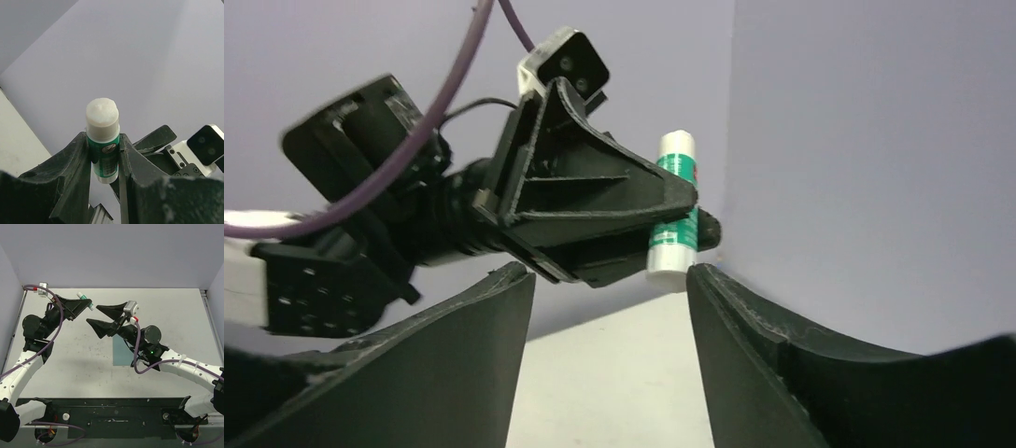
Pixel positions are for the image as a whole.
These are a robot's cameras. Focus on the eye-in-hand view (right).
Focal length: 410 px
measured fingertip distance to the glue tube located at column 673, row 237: 2.9 cm
